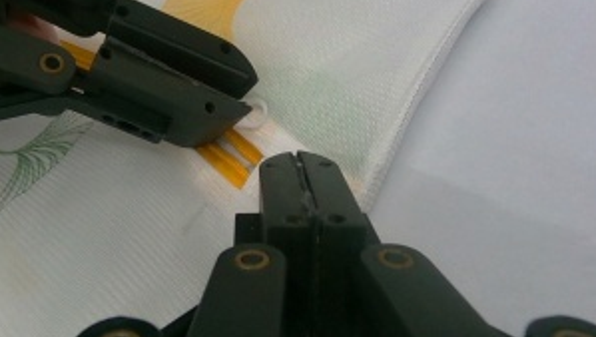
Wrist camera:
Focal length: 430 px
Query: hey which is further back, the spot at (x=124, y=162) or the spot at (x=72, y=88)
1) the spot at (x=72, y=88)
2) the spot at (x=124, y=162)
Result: 2
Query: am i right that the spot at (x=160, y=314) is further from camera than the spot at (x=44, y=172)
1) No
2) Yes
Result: 1
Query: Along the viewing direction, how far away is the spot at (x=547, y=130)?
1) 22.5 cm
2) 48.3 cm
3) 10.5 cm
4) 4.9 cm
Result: 3
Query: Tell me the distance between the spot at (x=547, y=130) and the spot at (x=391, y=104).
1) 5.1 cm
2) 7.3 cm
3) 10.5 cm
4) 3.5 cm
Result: 4
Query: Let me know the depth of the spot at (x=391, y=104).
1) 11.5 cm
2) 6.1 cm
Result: 1
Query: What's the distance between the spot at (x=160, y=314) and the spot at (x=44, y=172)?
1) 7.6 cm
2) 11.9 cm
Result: 1
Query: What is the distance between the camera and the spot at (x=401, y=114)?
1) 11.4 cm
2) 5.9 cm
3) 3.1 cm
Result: 1
